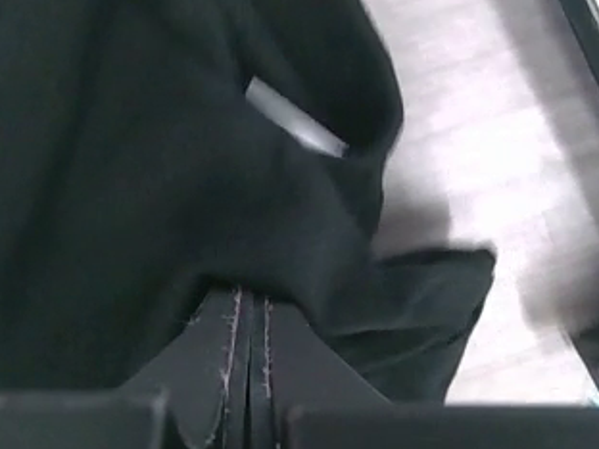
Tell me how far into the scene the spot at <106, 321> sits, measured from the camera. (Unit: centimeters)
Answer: 15.3 cm
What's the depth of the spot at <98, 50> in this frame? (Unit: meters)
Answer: 0.147 m
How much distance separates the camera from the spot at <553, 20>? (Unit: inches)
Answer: 6.3 in
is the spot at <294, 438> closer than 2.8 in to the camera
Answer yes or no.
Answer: yes
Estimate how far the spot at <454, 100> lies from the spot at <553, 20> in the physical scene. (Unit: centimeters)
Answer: 2.7 cm
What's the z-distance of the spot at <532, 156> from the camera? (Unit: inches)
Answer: 6.6 in
